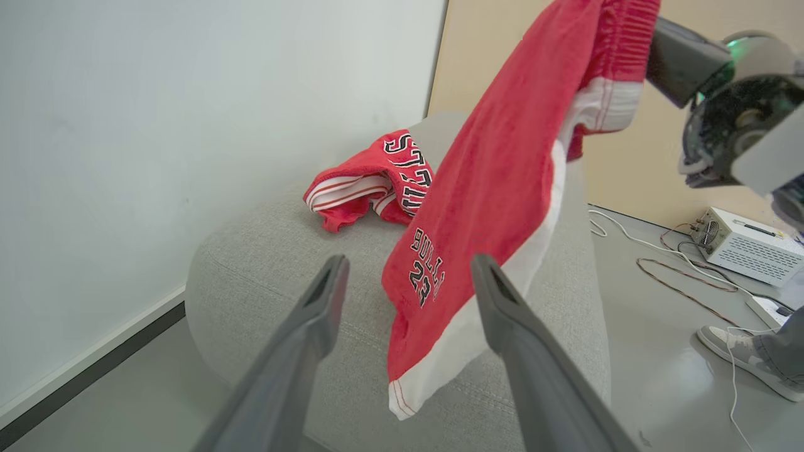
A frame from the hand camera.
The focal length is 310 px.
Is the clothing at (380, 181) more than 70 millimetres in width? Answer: yes
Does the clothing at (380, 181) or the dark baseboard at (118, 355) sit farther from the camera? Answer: the dark baseboard
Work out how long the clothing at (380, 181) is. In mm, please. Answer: about 161 millimetres
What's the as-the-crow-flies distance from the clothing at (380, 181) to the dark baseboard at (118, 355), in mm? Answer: about 606 millimetres
